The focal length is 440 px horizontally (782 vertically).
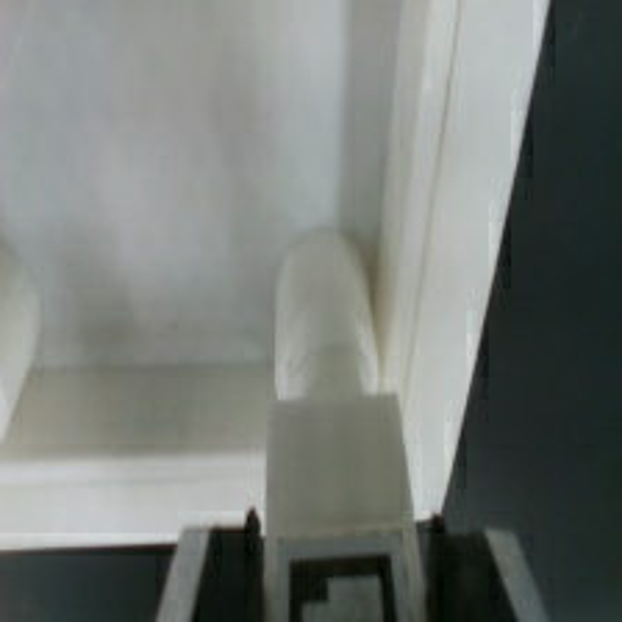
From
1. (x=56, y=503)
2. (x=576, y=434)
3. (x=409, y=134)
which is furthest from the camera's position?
(x=576, y=434)

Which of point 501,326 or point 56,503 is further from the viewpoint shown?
point 501,326

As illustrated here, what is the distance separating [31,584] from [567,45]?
0.849ft

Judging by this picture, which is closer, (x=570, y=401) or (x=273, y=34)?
(x=273, y=34)

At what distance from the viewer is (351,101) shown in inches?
5.20

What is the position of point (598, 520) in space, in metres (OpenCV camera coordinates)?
(0.148, 0.063, 0.230)

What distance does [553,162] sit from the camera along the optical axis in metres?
0.148

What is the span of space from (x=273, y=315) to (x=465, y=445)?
0.098 metres

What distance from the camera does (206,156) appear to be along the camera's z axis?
0.444ft

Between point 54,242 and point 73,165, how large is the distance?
0.063 feet

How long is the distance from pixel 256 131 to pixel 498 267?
93 millimetres

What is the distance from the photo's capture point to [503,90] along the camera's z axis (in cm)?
10.7

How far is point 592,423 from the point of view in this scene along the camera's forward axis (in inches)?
7.86

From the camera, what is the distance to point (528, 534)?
230mm

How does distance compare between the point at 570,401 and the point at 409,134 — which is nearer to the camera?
the point at 409,134

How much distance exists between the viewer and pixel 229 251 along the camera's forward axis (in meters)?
0.148

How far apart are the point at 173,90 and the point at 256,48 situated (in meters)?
0.025

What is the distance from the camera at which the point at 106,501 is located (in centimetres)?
15.2

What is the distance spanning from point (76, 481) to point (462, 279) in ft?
0.426

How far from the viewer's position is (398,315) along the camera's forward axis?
13.1 centimetres

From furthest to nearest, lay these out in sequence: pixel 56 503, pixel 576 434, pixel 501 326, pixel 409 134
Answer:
pixel 576 434 > pixel 501 326 > pixel 56 503 > pixel 409 134

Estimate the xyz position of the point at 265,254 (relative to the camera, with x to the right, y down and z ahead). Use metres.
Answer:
(-0.017, -0.010, 0.149)

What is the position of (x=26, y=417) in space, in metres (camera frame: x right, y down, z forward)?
(-0.099, 0.022, 0.151)
